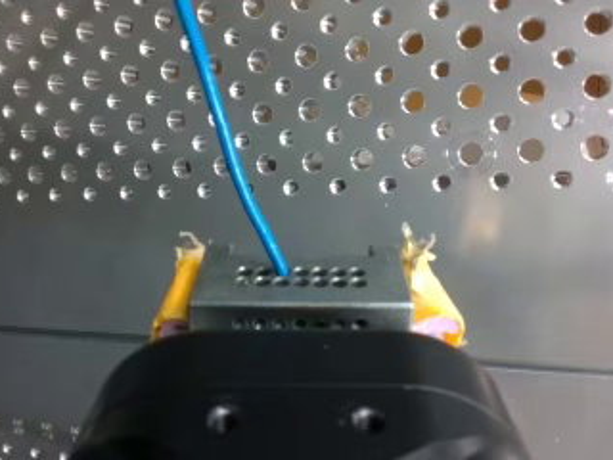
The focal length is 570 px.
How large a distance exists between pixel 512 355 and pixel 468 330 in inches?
0.79

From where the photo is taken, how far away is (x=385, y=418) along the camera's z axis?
0.240 feet

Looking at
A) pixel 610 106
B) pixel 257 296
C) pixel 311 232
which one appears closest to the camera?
pixel 257 296

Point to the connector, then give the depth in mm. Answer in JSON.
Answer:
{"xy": [297, 288], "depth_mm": 110}

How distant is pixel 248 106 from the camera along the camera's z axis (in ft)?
0.849

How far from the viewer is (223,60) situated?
25.7 cm

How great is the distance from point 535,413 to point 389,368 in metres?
0.188

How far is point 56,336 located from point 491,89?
0.260m

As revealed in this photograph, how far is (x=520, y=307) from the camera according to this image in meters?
0.236

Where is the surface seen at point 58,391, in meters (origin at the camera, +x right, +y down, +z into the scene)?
(-0.142, 0.093, 0.329)

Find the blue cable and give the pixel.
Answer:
[225, 135]

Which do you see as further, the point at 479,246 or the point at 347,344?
the point at 479,246

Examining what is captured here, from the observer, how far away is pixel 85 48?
26.8 centimetres

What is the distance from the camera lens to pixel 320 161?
0.254 metres

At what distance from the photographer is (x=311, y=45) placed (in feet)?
0.797

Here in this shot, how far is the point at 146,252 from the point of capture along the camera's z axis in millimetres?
292

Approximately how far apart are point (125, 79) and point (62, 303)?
130 millimetres

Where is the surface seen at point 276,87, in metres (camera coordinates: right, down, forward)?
(-0.013, -0.062, 0.253)

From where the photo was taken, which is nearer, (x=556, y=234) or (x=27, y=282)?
(x=556, y=234)
